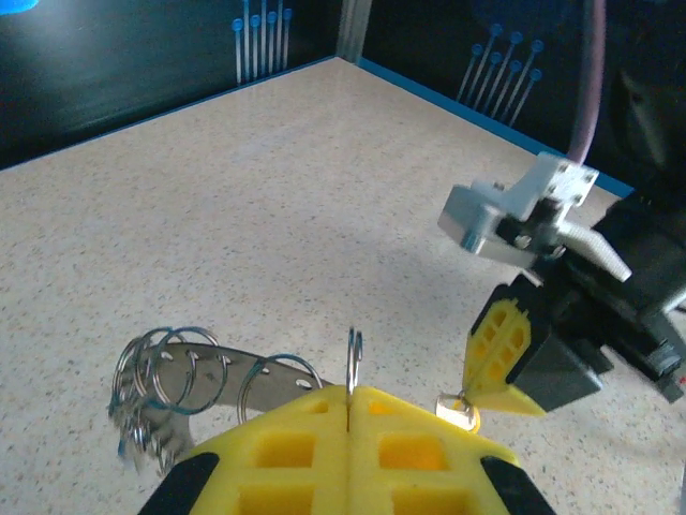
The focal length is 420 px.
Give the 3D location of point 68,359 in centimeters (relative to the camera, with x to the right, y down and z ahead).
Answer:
(-21.8, 8.2, 32.8)

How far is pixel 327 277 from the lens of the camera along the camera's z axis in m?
0.43

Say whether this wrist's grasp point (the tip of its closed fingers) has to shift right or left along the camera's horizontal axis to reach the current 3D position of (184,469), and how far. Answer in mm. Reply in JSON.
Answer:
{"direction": "left", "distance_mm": 24}

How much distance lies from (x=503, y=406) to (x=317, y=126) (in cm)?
50.4

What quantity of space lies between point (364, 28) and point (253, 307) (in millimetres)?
669

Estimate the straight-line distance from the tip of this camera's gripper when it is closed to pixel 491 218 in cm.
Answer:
12.0

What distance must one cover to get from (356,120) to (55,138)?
412mm

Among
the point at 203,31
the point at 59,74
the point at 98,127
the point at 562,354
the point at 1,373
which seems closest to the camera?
the point at 562,354

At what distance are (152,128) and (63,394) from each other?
0.38 metres

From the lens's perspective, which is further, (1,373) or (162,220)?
(162,220)

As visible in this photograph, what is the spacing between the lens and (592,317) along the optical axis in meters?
0.21

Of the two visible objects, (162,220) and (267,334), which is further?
(162,220)

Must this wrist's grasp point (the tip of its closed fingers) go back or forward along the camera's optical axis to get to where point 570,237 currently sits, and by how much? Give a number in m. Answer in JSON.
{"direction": "forward", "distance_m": 0.091}

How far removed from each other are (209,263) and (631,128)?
356mm

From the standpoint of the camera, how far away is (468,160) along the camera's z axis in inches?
24.97

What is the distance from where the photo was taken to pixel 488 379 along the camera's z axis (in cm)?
23.2

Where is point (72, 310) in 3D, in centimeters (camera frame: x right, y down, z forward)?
(-23.4, 4.6, 35.8)

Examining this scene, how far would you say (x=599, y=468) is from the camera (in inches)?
13.24

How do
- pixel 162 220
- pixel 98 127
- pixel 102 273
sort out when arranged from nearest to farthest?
pixel 102 273
pixel 162 220
pixel 98 127

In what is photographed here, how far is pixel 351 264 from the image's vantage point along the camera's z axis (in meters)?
0.45

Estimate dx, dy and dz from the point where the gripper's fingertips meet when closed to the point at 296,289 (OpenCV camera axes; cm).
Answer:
(-4.7, -0.2, 32.0)

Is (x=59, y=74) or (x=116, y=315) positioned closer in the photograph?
(x=116, y=315)

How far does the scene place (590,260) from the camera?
0.20m

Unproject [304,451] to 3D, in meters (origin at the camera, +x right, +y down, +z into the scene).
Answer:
(-0.007, 0.033, 0.071)

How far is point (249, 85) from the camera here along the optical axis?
71.2cm

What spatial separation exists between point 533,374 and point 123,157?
506 mm

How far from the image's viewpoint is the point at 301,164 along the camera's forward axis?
21.91 inches
